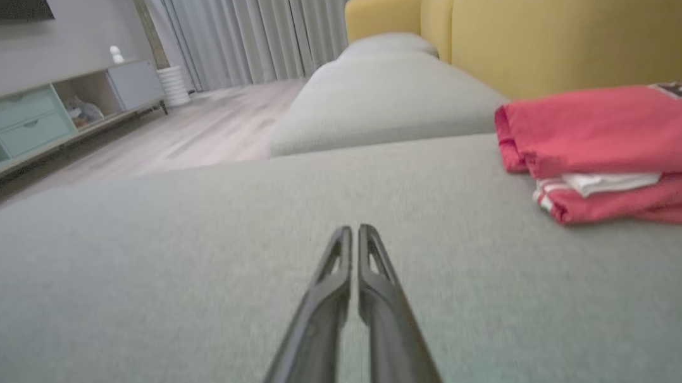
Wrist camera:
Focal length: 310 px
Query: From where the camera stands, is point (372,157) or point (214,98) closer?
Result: Point (372,157)
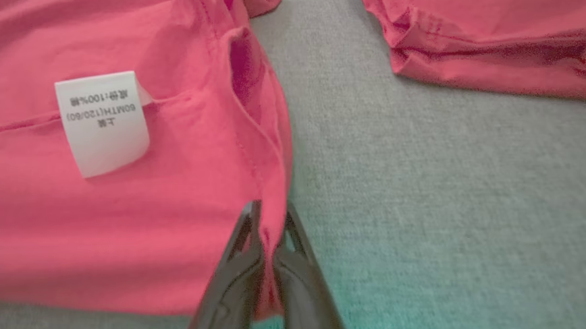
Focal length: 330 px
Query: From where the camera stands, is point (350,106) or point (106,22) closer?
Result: Point (350,106)
